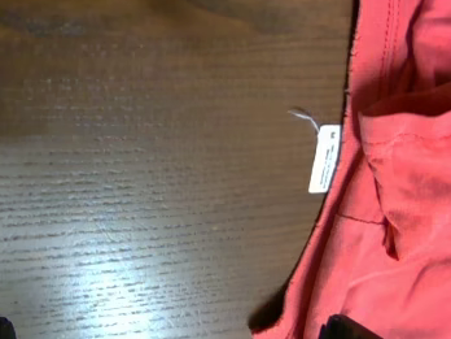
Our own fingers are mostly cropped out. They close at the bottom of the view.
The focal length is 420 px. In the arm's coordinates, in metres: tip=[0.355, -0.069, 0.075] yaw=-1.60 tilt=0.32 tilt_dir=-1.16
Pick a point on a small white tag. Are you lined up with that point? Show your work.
Small white tag: at (325, 160)
Going straight down, the gripper lands at: (107, 206)
Offset right in the picture ≈ 0.103 m
Offset up in the picture ≈ 0.014 m
Picture right, in the arm's axes = (cos(yaw), sin(yaw)) = (cos(-1.60), sin(-1.60)) = (-0.029, -1.000)
Picture up, in the arm's axes = (-sin(yaw), cos(yaw)) = (1.000, -0.029)
Move = offset right × picture right + offset up × picture up = 0.103 × (-0.029, -1.000) + 0.014 × (1.000, -0.029) = (0.011, -0.103) m
New position = tip + move = (0.355, -0.069) + (0.011, -0.103) = (0.366, -0.172) m
Distance to move = √(0.011² + (-0.103)²) = 0.104 m
Lined up (within 0.02 m)? 0.104 ≥ 0.02, so no
